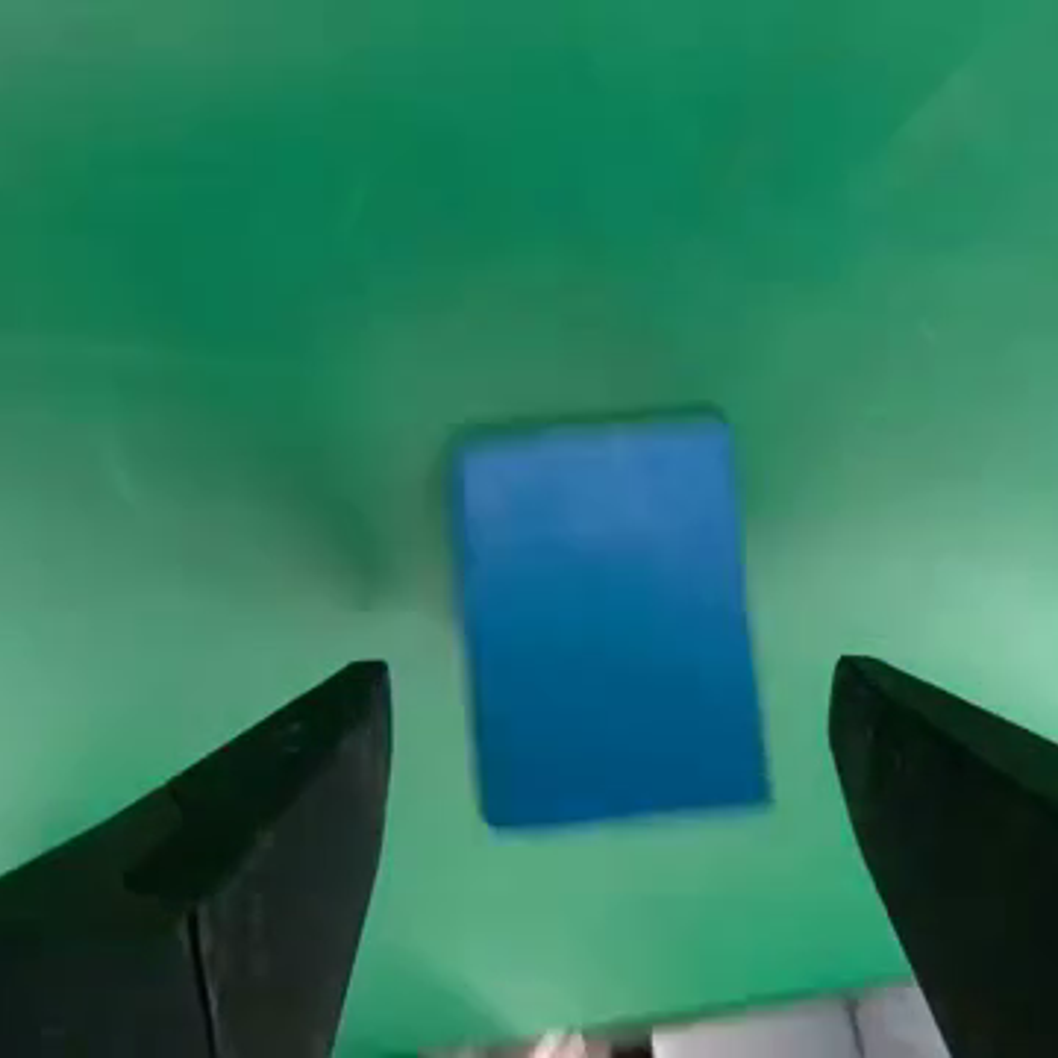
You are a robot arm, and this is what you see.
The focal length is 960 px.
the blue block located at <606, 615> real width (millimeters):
28
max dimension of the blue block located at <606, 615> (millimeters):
40
